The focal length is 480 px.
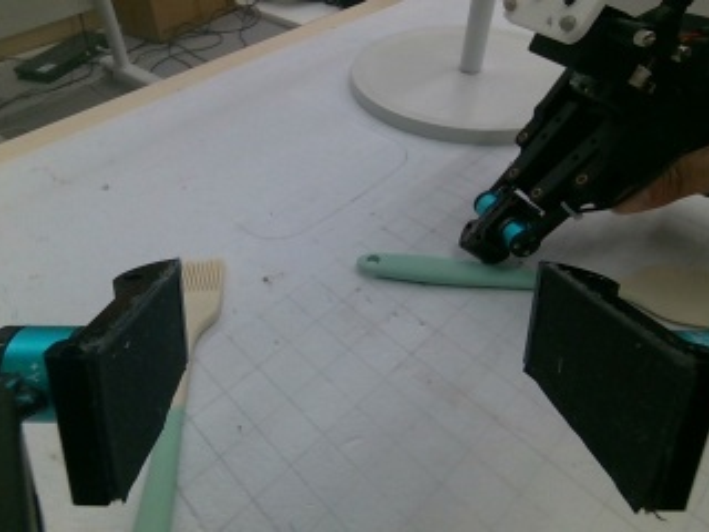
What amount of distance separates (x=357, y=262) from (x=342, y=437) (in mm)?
102

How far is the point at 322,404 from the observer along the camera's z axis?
0.218 meters

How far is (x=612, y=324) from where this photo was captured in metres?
0.078

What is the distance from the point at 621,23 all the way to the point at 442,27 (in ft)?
1.072

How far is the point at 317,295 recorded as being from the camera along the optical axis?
10.38 inches

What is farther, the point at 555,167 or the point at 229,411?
the point at 555,167

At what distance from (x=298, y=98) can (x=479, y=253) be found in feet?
0.776

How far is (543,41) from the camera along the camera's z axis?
0.743 ft

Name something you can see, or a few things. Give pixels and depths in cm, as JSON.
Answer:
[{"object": "beige blade", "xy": [705, 298], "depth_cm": 26.9}, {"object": "mint-green handle", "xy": [435, 271], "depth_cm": 27.2}]

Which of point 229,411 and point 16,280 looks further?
point 16,280

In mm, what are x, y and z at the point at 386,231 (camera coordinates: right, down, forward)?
(19, -21, 301)

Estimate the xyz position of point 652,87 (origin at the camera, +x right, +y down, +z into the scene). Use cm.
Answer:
(12.6, -7.6, 21.6)

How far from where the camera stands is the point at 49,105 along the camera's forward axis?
66.73 inches

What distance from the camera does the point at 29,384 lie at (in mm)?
68

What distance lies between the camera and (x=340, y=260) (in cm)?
28.3

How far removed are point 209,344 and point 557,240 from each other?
21.1 centimetres

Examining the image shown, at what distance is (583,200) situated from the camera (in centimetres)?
23.9

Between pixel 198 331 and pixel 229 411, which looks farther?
pixel 198 331
